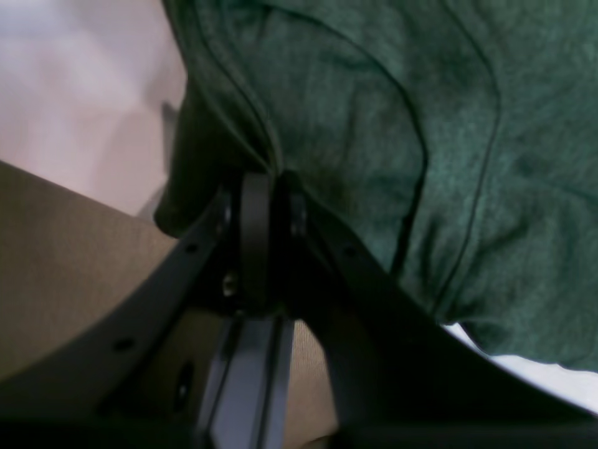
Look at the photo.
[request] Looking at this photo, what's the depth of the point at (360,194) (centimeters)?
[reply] 12.9 centimeters
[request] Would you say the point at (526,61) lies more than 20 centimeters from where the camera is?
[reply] no
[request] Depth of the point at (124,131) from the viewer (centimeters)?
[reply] 14.7 centimeters
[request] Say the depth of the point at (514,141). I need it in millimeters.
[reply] 125 millimeters
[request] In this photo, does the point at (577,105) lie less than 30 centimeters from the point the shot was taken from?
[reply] yes
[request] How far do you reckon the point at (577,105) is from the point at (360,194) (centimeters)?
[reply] 7.4 centimeters
